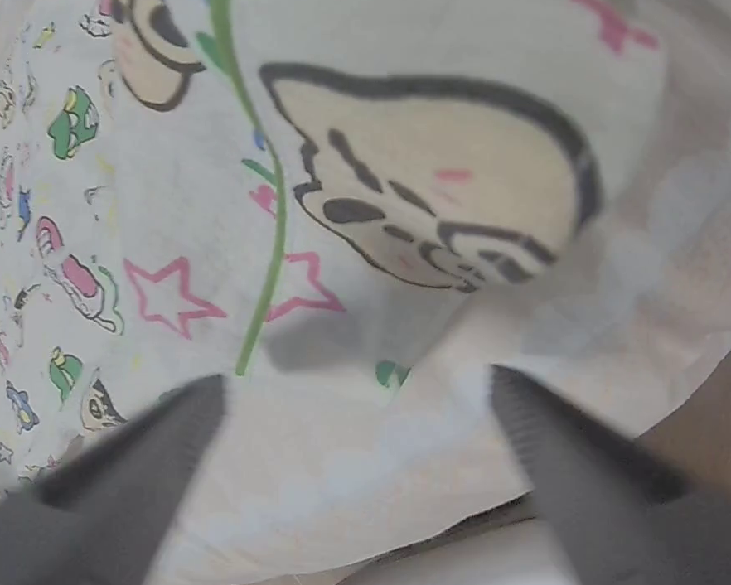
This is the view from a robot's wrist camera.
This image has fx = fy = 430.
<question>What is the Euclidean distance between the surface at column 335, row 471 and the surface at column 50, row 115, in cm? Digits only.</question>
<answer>26.2</answer>
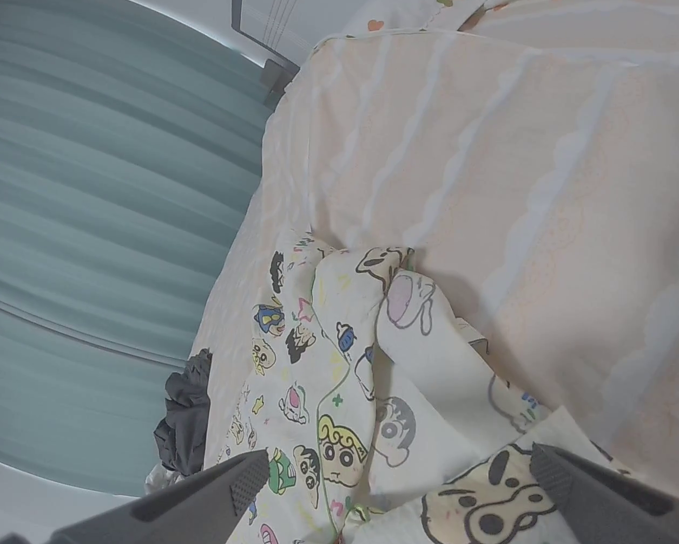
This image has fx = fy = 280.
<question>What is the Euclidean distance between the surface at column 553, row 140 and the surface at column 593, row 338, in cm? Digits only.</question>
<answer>10.9</answer>
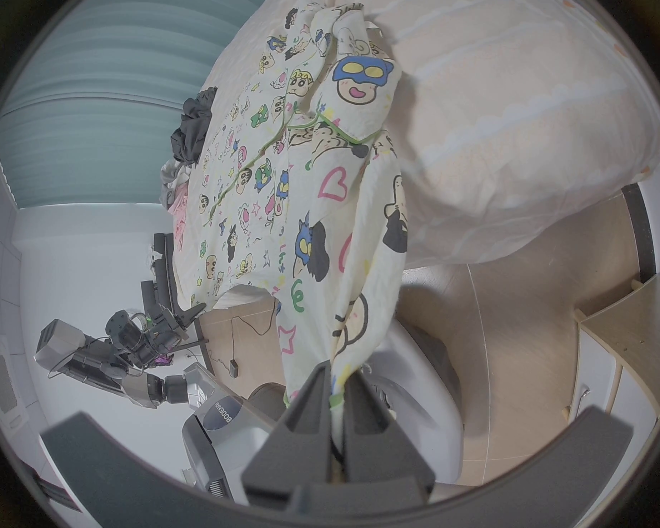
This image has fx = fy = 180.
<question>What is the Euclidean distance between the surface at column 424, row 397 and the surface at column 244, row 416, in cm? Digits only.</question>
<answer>32.2</answer>
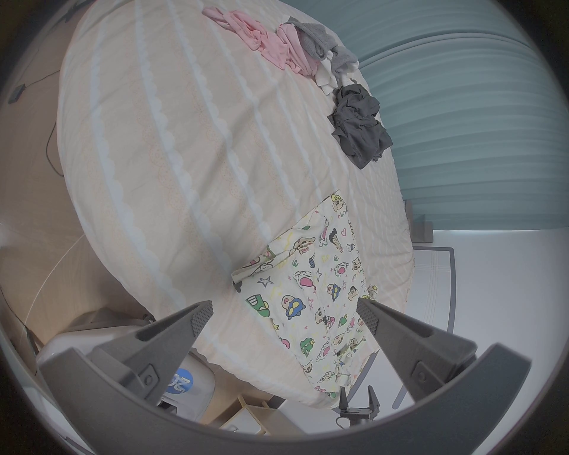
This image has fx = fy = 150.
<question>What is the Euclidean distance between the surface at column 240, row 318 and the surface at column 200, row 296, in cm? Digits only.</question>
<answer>7.0</answer>
